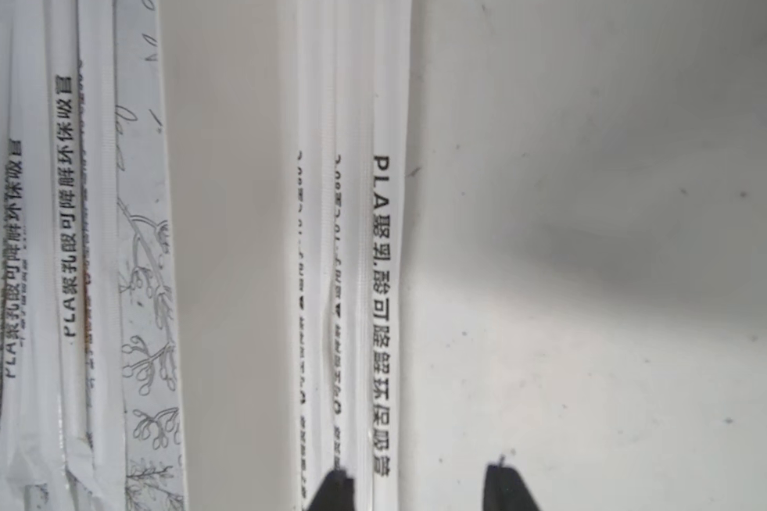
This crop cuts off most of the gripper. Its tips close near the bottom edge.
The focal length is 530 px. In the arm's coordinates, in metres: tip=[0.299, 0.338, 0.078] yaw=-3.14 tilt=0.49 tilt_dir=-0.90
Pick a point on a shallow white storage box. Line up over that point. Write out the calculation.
Shallow white storage box: at (732, 257)
Where the gripper would land: (486, 372)
Offset right in the picture ≈ 0.060 m
Offset up in the picture ≈ 0.035 m
Picture right, in the arm's axes = (cos(yaw), sin(yaw)) = (cos(-3.14), sin(-3.14)) = (-1.000, -0.002)
Picture up, in the arm's axes = (-sin(yaw), cos(yaw)) = (0.002, -1.000)
Move = offset right * picture right + offset up * picture up = 0.060 * (-1.000, -0.002) + 0.035 * (0.002, -1.000) = (-0.060, -0.035) m
New position = tip + move = (0.299, 0.338) + (-0.060, -0.035) = (0.239, 0.303) m
Length of the move = sqrt((-0.060)^2 + (-0.035)^2) = 0.069 m
Already lined up (within 0.02 m)? 0.069 >= 0.02, so no
